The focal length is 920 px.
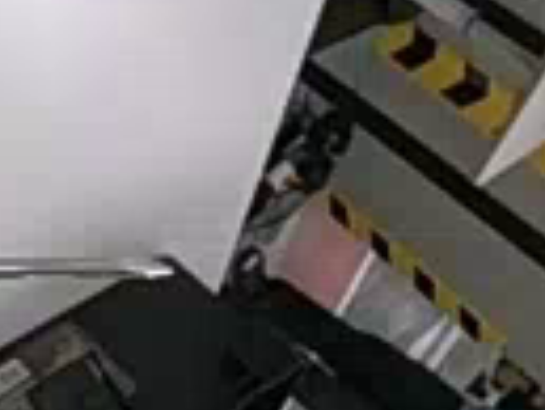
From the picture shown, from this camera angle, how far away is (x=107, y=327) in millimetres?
678

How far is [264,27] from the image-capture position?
2.102ft

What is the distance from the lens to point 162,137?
0.632 m

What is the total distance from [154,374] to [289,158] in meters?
2.121

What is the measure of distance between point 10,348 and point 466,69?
2.232 meters

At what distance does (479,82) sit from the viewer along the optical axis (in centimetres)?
268.3

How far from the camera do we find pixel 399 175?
9.651ft

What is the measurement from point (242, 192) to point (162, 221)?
0.102 metres

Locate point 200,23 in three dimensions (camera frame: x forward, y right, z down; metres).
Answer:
(0.579, -0.047, -0.113)

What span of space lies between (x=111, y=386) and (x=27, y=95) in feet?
0.774

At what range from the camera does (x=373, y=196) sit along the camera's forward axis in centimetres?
300.2

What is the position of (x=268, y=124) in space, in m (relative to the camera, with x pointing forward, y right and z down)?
(0.746, -0.006, -0.063)

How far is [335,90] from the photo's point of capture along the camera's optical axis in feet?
6.476

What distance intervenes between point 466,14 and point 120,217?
1.083 m

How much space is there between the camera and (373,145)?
2969 millimetres

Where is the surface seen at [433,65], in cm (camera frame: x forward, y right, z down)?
(273.4, 44.1, -39.2)

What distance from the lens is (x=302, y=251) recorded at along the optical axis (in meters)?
3.851

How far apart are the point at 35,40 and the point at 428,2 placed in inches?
48.69
